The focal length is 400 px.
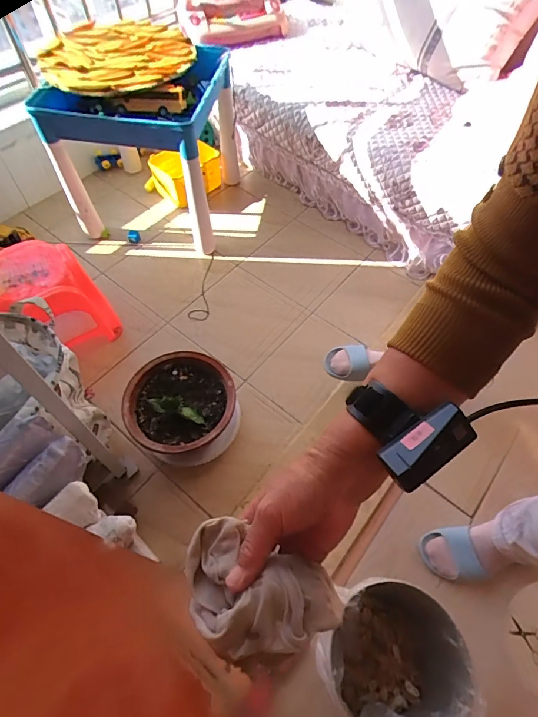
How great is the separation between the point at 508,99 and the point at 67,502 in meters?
1.567

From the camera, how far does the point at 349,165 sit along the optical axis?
1.213 m

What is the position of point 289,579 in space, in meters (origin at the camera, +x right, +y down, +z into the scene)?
(0.016, 0.167, 0.303)

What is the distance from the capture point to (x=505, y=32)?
117.7 cm

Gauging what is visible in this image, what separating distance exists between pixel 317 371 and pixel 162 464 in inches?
17.96

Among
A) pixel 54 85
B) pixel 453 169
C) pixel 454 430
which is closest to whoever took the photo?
pixel 454 430

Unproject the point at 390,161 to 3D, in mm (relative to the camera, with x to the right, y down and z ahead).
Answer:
(352, -569, 1134)

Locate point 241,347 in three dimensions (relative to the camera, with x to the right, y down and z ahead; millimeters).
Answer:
(-77, -33, 1117)

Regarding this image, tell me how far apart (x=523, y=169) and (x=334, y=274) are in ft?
3.368

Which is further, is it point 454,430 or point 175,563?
point 175,563

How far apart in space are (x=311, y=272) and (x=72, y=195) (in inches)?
29.55

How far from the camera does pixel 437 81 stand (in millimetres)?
1331

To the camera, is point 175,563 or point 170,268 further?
point 170,268

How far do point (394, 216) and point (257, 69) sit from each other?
696 millimetres

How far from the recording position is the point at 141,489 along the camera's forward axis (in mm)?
891

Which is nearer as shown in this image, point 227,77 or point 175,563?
point 175,563

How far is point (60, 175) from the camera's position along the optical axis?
3.680ft

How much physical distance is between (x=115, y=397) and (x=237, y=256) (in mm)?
596

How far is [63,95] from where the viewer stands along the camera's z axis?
969 millimetres

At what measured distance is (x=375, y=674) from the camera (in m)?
0.651

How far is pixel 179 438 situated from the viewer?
2.764 ft

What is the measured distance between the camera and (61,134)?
99.1cm

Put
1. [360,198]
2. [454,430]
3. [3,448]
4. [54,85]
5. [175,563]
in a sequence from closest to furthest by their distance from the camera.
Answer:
[454,430] < [3,448] < [175,563] < [54,85] < [360,198]
